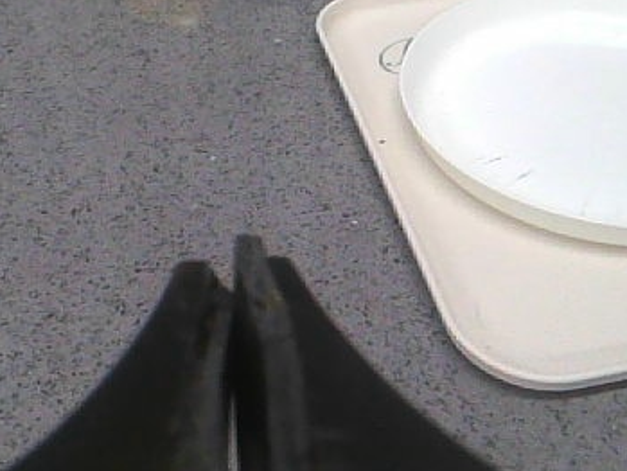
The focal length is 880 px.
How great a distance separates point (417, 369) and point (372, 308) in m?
0.031

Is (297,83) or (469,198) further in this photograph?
(297,83)

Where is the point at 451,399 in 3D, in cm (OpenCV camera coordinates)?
(4.7, 5.6, 32.5)

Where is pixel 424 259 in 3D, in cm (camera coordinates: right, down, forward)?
(4.3, 0.9, 35.3)

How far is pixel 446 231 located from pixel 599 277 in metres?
0.060

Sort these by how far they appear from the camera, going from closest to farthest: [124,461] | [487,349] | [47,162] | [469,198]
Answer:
[124,461] → [487,349] → [469,198] → [47,162]

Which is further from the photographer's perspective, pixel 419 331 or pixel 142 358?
pixel 419 331

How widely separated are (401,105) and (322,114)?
39mm

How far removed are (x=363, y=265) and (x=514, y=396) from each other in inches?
3.04

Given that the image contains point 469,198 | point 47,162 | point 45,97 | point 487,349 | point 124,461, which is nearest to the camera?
point 124,461

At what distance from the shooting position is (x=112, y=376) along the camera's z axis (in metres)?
0.089

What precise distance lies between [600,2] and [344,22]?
0.136 m

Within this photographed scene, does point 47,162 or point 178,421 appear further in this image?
point 47,162

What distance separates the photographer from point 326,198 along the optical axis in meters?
0.395

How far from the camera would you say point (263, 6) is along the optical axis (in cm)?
51.1

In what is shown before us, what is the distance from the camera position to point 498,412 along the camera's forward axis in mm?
321

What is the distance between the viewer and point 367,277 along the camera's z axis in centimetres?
36.3

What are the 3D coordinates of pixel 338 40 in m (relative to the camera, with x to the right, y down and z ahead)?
(0.014, -0.107, 0.481)

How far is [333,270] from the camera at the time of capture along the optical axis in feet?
1.202

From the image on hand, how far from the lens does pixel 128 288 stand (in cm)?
36.1

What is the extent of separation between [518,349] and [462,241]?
0.055m

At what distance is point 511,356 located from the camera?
33.5cm

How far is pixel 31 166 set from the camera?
0.415m
